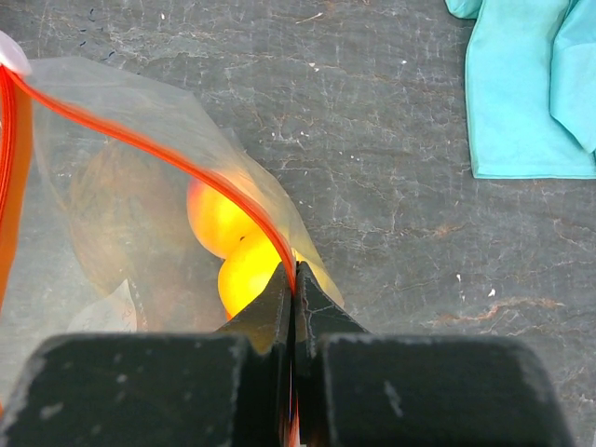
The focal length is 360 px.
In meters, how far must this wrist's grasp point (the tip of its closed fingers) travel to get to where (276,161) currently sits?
0.251

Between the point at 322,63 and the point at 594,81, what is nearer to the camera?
the point at 322,63

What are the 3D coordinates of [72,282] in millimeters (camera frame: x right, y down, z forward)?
(-214, 55, 341)

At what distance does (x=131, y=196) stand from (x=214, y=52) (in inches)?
6.78

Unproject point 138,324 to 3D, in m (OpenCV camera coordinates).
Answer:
(-0.154, 0.097, 0.350)

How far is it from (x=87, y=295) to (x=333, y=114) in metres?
0.311

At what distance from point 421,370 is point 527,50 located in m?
0.543

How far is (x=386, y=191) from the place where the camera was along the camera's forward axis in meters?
0.406

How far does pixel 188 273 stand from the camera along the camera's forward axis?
1.186 ft

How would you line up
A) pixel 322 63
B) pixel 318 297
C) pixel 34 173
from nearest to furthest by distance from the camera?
1. pixel 318 297
2. pixel 34 173
3. pixel 322 63

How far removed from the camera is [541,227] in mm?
442

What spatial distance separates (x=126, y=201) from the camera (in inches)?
13.96

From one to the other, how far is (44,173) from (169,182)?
0.115 metres

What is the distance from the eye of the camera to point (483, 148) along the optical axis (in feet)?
1.392

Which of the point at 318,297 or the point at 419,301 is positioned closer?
the point at 318,297

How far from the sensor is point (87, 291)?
13.51 inches

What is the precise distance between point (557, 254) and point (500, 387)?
512 mm

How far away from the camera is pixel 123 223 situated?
0.353 metres

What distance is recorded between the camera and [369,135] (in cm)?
40.6

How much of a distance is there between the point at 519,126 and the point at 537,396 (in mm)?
496

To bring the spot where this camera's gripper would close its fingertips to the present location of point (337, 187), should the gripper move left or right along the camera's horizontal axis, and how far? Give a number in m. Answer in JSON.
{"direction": "right", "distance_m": 0.045}

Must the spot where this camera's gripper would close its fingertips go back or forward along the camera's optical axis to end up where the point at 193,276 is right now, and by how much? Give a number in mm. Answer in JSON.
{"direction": "forward", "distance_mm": 213}

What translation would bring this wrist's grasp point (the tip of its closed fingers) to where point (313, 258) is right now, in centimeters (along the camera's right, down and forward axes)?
(1.8, 1.8, 23.0)

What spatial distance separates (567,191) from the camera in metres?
0.452

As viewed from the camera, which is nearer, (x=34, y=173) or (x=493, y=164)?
(x=34, y=173)

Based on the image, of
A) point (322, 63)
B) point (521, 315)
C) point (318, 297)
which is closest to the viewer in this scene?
point (318, 297)

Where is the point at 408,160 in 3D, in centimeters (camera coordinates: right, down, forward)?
(12.6, -7.3, 41.4)
